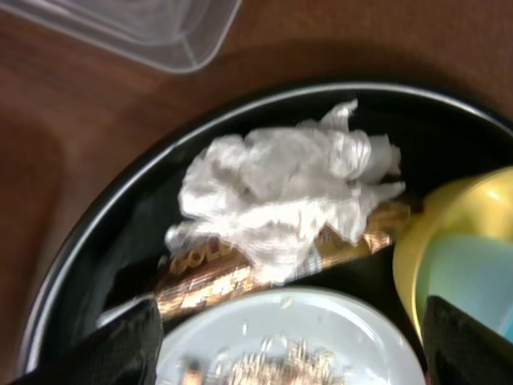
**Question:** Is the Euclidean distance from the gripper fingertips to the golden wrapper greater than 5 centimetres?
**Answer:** yes

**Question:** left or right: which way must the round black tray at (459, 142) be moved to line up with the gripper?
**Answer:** left

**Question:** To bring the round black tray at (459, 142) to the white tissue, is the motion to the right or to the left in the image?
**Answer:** left

